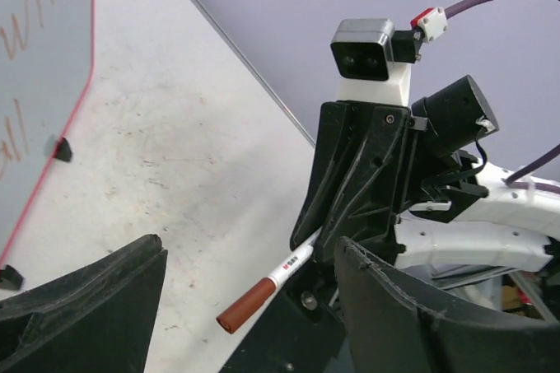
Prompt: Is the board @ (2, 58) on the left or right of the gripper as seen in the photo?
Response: left

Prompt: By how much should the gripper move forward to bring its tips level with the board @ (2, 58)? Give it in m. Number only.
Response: 0.138

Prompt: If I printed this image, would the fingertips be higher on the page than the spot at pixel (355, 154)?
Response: no

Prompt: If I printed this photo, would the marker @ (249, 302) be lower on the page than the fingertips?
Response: yes

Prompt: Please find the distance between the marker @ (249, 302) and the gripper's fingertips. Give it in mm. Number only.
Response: 53

